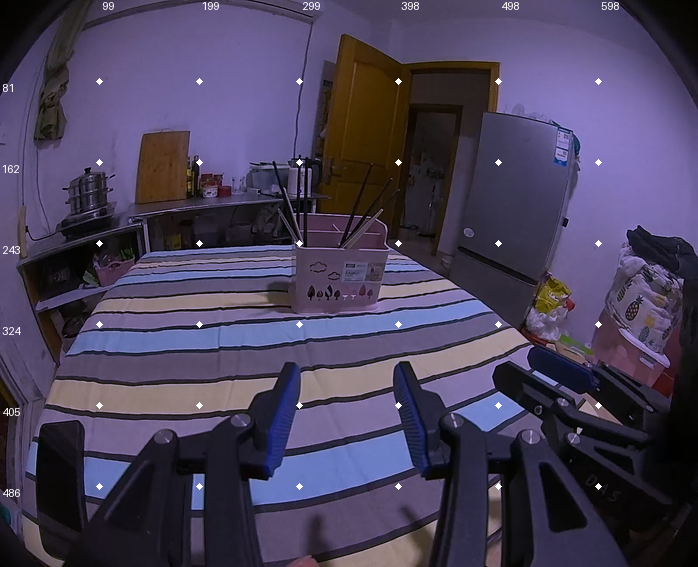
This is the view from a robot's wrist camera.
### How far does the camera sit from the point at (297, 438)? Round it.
It's about 22 centimeters away.

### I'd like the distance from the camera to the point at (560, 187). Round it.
About 84 centimeters.

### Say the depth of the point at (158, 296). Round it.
It's roughly 39 centimeters from the lens.

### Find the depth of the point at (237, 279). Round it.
The depth is 48 centimeters.

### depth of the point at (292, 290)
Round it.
Roughly 44 centimeters from the viewpoint.

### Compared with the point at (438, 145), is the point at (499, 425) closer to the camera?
yep

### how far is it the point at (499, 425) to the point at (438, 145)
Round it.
413 centimeters

